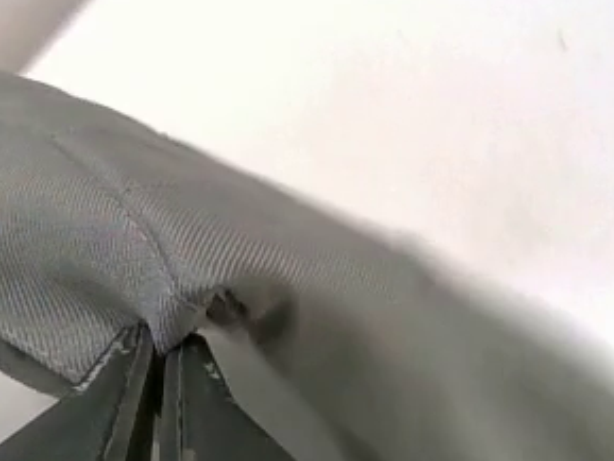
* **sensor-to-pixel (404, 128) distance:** 61.8 centimeters.
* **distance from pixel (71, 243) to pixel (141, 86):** 62.5 centimeters.
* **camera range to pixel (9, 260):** 15.9 centimeters.
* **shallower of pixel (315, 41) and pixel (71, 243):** Pixel (71, 243).
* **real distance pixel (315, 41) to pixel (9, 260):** 56.9 centimeters.
